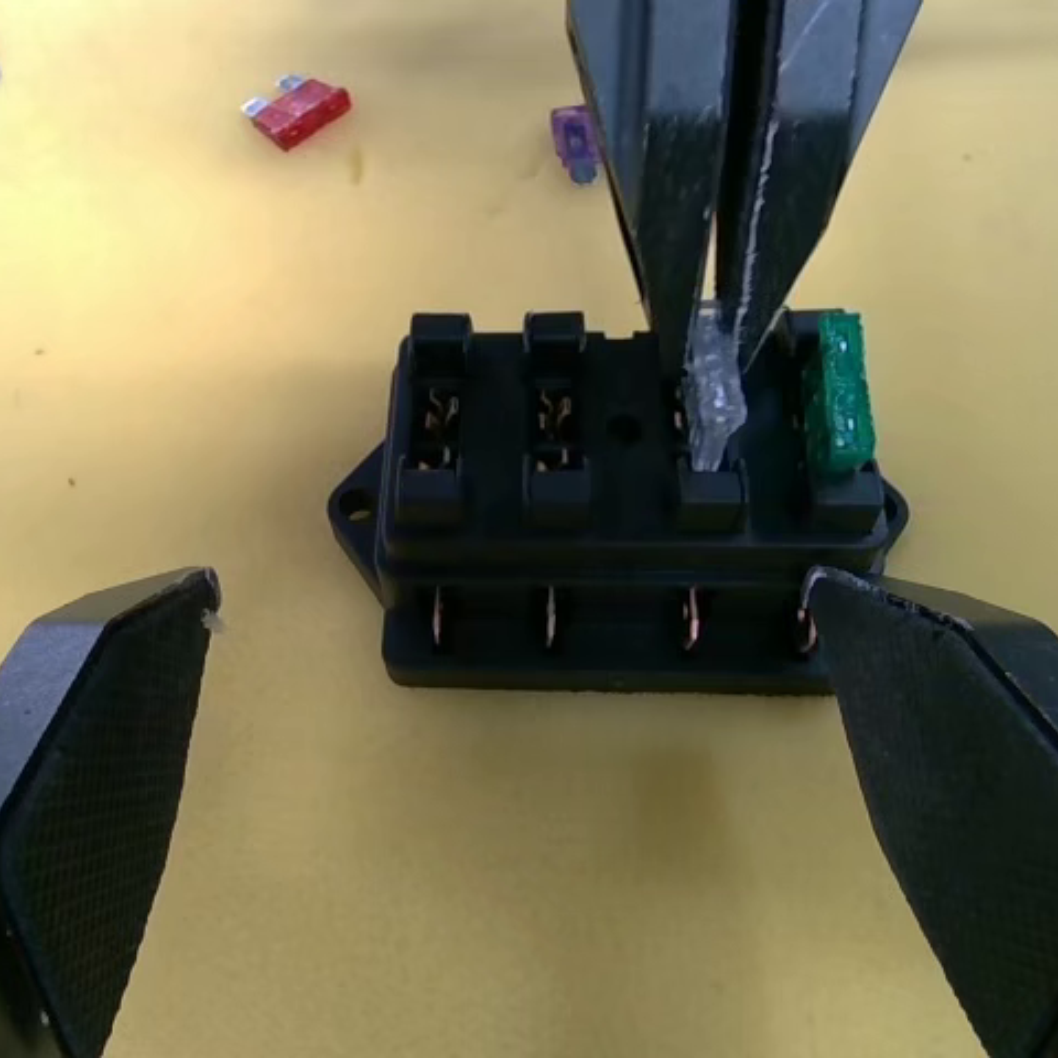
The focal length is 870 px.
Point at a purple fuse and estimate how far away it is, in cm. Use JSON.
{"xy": [574, 137], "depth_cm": 16.5}
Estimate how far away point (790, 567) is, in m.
0.103
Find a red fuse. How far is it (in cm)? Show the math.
Location: (309, 104)
Opposite edges: (263, 131), (327, 84)
Size in pixels = sqrt((327 - 263)**2 + (131 - 84)**2) = 79 px
True size ~ 1.7 cm
Depth = focal length * true size / size in pixels = 870 * 1.7 / 79 = 18.7 cm
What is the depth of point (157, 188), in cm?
17.9
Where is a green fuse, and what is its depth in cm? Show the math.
Location: (838, 424)
Opposite edges: (832, 314), (842, 474)
Size in pixels = sqrt((842 - 832)**2 + (474 - 314)**2) = 160 px
True size ~ 1.9 cm
Depth = focal length * true size / size in pixels = 870 * 1.9 / 160 = 10.3 cm
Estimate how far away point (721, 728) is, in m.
0.115
